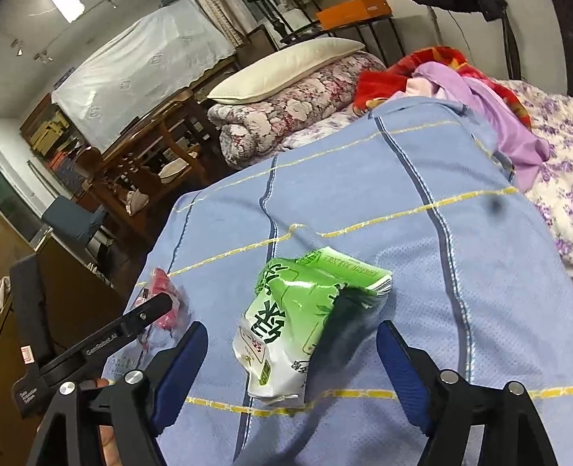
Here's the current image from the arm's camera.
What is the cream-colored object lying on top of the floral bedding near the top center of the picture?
It is a pillow.
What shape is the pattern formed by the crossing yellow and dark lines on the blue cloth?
A grid of rectangles
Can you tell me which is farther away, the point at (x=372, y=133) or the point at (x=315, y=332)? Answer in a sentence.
Of the point at (x=372, y=133) and the point at (x=315, y=332), the camera is farther from the point at (x=372, y=133).
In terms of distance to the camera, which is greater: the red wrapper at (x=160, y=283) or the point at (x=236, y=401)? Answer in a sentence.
As for the red wrapper at (x=160, y=283) and the point at (x=236, y=401), the farther away is the red wrapper at (x=160, y=283).
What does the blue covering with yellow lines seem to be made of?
Woven fabric
